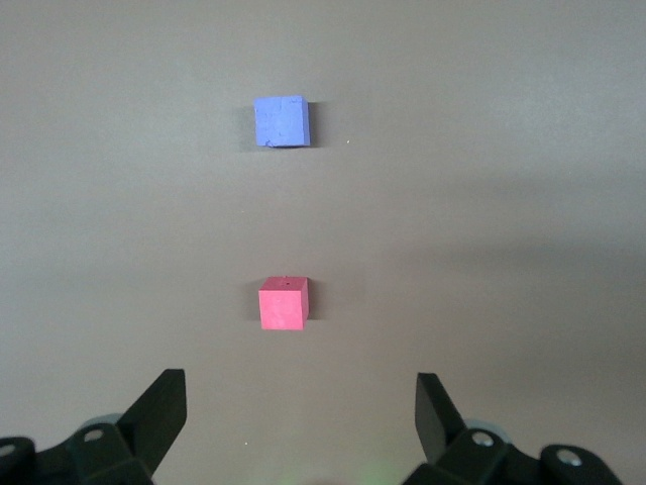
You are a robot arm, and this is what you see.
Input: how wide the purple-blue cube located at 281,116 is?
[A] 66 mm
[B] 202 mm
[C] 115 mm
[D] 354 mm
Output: A
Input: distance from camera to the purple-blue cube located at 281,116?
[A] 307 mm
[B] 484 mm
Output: B
